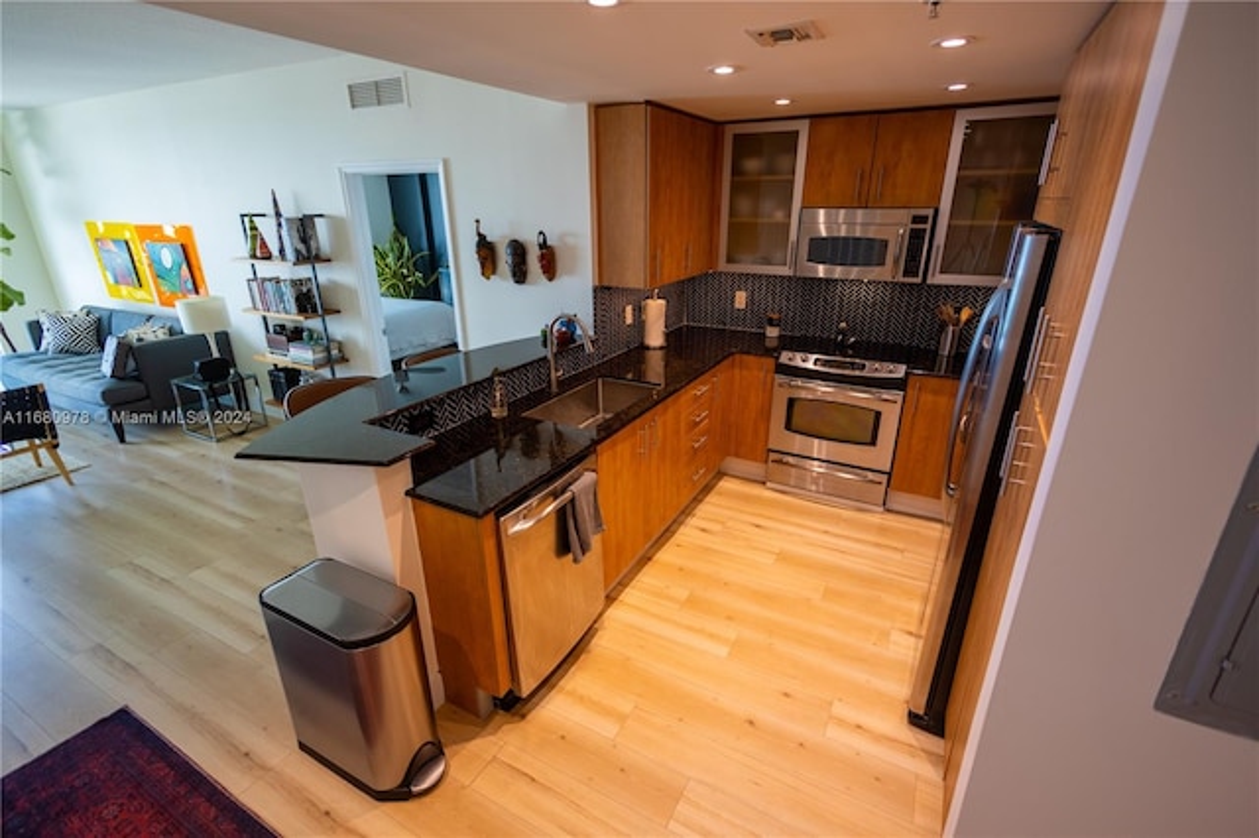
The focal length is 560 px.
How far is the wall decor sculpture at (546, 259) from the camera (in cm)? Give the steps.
Endpoints: (544, 231), (548, 281)
Actual size ≈ 30.5 cm
Size in pixels = √((548 − 544)² + (281 − 231)²) = 50 px
Depth = focal length × actual size / size in pixels = 560 × 30.5 / 50 = 341.6 cm
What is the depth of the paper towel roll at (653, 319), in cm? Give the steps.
Endpoints: (654, 297), (654, 349)
Actual size ≈ 34.4 cm
Size in pixels = 349 − 297 = 52 px
Depth = focal length × actual size / size in pixels = 560 × 34.4 / 52 = 370.5 cm
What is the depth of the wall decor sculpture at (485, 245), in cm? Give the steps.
Endpoints: (479, 218), (487, 280)
Actual size ≈ 40.3 cm
Size in pixels = √((487 − 479)² + (280 − 218)²) = 63 px
Depth = focal length × actual size / size in pixels = 560 × 40.3 / 63 = 358.2 cm
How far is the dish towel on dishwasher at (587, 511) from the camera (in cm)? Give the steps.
Endpoints: (582, 472), (586, 556)
Actual size ≈ 32.5 cm
Size in pixels = √((586 − 582)² + (556 − 472)²) = 84 px
Depth = focal length × actual size / size in pixels = 560 × 32.5 / 84 = 216.7 cm
